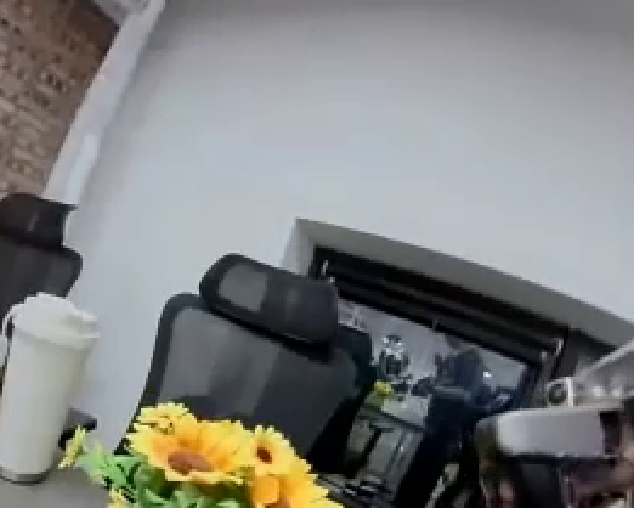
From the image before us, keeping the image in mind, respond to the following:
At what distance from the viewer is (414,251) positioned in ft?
3.88

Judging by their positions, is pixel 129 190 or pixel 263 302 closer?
pixel 263 302

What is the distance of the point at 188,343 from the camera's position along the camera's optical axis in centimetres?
88.4

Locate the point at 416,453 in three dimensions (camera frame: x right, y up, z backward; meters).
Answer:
(0.393, -0.682, -1.232)

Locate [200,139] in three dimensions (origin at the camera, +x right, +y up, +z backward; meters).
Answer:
(-0.443, 0.476, -1.444)

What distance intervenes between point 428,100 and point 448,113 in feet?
0.26

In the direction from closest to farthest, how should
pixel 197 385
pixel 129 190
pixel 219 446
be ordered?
pixel 219 446
pixel 197 385
pixel 129 190

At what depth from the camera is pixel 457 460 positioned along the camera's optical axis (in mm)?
1198

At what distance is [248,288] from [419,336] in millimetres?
710

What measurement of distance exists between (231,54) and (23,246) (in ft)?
3.90

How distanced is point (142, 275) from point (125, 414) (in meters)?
0.55

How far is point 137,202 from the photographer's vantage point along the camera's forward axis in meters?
1.42

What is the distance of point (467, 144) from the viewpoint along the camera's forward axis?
1.21 meters

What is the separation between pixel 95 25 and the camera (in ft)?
5.45

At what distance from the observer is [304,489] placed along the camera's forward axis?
22.2cm

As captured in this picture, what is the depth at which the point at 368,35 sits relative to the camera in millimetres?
1429

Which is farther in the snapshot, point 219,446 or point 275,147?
point 275,147

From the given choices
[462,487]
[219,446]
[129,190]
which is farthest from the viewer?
[129,190]

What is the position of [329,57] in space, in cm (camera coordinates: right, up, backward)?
(7.8, 75.4, -143.2)

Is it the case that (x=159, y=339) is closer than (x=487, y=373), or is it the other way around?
(x=159, y=339)

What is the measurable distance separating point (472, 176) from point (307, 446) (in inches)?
35.98

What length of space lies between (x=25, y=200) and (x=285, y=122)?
0.96m

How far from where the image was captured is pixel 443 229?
1.14 m
